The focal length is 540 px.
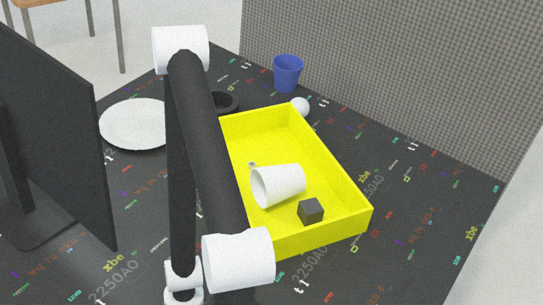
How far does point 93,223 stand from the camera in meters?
0.928

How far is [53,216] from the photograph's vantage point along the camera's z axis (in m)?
1.092

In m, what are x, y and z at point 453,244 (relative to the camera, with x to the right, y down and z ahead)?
(0.392, 0.200, 1.157)

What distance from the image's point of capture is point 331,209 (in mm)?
1194

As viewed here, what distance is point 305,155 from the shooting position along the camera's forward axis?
4.316ft

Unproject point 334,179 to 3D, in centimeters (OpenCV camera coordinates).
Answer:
(14.3, 6.1, 122.0)

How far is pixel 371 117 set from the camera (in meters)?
1.717

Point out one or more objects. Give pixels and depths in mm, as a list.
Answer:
- cup [276, 183]: 1126 mm
- monitor [48, 149]: 896 mm
- ball [301, 106]: 1385 mm

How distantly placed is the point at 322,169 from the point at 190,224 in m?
0.515

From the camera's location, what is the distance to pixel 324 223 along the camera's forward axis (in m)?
1.067

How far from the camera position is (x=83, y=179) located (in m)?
0.861

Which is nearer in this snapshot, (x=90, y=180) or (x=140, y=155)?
(x=90, y=180)

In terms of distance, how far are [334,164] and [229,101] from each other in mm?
361

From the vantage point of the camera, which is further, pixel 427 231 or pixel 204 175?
pixel 427 231

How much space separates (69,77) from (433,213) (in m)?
0.847

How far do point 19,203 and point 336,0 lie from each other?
3.326ft

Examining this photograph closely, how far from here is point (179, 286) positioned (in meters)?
0.903

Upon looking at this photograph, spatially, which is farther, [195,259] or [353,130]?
[353,130]
